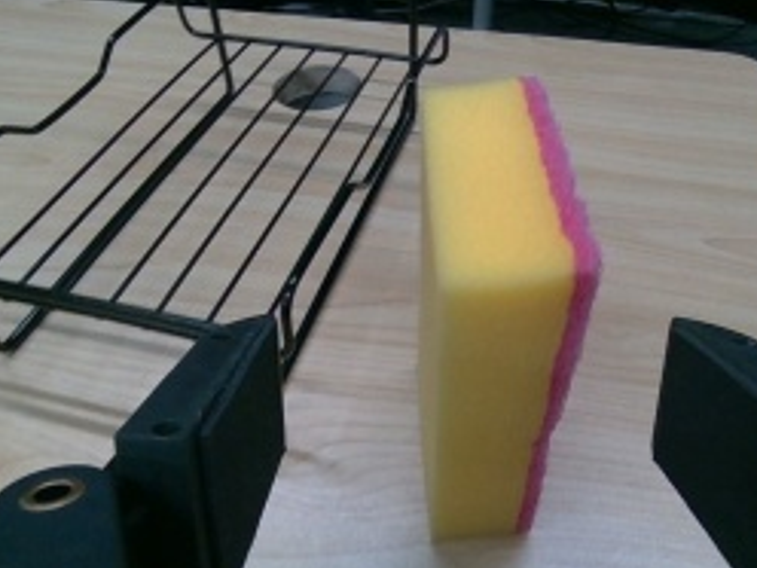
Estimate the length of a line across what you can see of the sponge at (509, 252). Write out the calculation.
True size: about 12.6 cm
Endpoints: (506, 536), (512, 81)
Size in pixels = sqrt((512 - 506)^2 + (536 - 81)^2) = 455 px
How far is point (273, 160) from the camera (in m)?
0.330
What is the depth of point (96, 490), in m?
0.066
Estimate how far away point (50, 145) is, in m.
0.342
